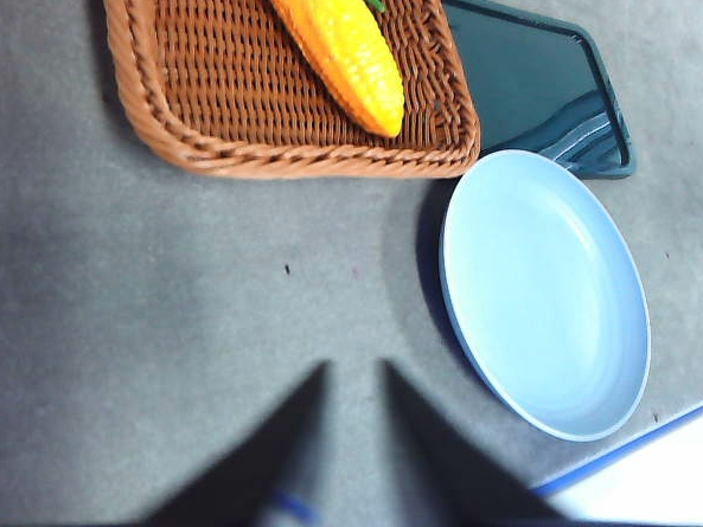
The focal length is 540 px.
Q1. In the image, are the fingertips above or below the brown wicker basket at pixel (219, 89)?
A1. below

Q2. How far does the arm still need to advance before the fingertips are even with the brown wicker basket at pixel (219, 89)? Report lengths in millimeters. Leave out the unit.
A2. 202

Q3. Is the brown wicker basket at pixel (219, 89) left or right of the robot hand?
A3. left

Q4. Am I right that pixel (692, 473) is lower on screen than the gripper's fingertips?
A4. yes

